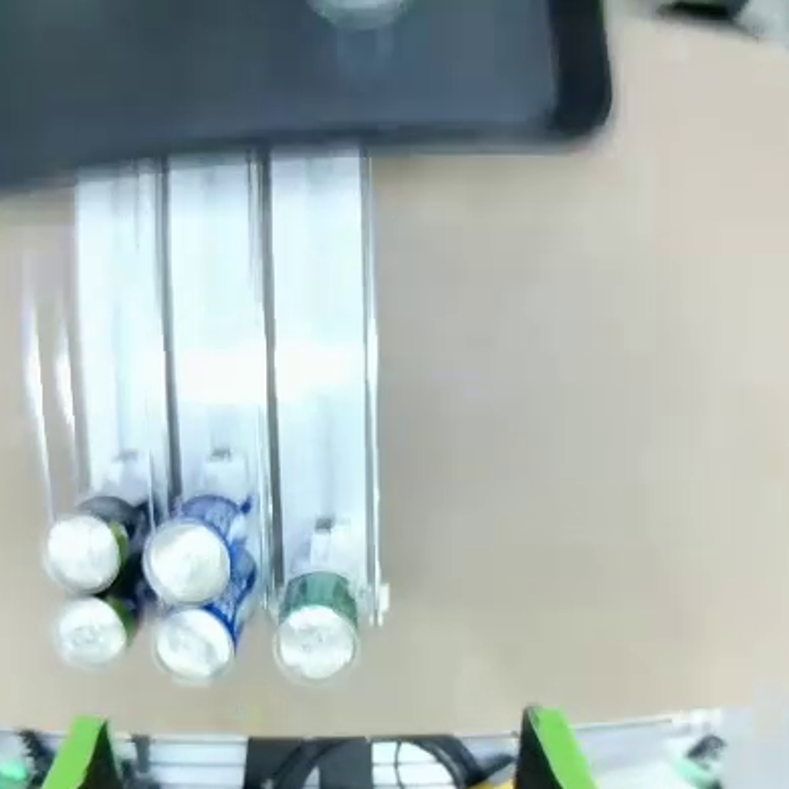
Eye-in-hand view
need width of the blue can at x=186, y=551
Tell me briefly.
Probably around 4.9cm.
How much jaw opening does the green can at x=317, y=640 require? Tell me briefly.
Roughly 4.6cm.
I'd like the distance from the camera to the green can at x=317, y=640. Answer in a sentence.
Its depth is about 42.9cm.
